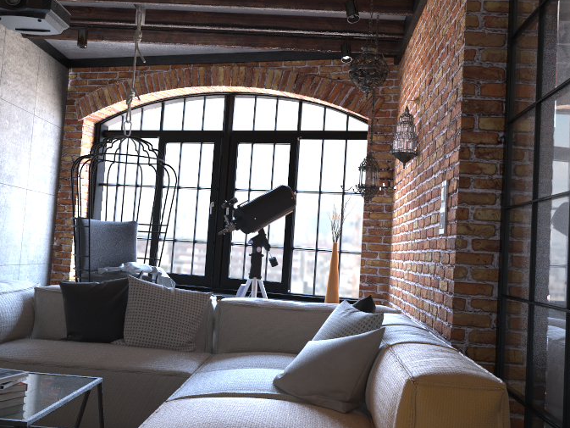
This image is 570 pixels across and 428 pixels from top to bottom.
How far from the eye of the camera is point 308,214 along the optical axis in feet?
148

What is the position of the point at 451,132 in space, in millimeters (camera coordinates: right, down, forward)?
(789, -387, 3583)

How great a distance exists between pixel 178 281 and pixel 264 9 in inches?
119

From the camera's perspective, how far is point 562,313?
97.6 inches

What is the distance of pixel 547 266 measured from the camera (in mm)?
2663

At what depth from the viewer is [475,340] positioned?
3.29m

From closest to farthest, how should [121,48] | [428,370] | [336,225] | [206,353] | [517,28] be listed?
[428,370]
[517,28]
[206,353]
[121,48]
[336,225]

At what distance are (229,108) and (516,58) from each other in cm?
419

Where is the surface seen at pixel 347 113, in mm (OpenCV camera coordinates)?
(559, -893, 6695)

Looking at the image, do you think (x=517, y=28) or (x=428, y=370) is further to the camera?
(x=517, y=28)

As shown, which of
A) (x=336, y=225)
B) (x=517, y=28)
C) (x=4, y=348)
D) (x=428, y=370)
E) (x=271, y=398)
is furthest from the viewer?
(x=336, y=225)

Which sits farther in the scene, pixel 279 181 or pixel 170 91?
pixel 279 181

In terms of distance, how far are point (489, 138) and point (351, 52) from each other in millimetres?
2993

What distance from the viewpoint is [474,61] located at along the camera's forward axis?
336 cm

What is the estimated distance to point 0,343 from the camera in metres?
3.83

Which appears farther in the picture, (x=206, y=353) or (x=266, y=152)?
(x=266, y=152)

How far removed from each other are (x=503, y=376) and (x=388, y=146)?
11.1 feet

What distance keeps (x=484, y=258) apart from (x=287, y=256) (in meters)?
3.63

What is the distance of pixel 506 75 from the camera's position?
3.34m

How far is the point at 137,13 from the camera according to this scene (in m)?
5.64

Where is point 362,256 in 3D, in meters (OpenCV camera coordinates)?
(0.64, 0.35, 6.34)

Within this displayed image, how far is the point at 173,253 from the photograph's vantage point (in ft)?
23.8

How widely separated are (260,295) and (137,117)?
39664 millimetres
